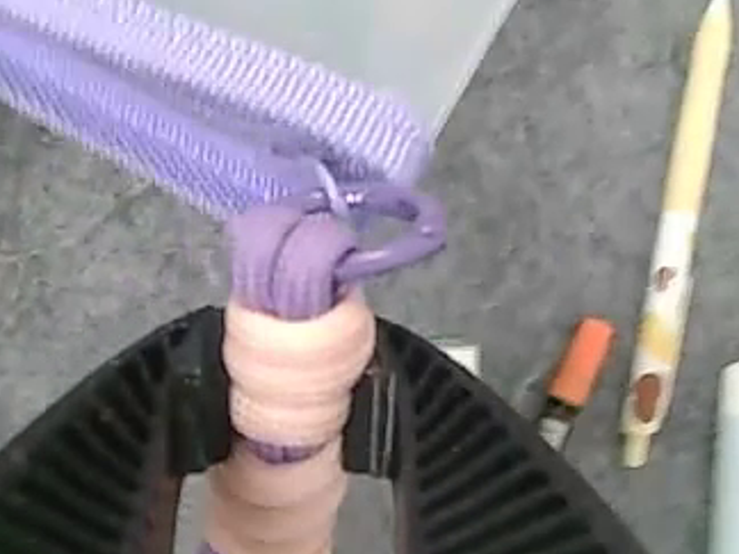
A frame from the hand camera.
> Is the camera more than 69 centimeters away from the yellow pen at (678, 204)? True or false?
false
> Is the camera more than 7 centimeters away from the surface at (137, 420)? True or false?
true
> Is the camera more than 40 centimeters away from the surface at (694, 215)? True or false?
false
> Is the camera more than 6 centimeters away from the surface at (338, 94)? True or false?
true
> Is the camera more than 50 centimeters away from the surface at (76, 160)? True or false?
false
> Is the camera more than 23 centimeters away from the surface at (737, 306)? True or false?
true
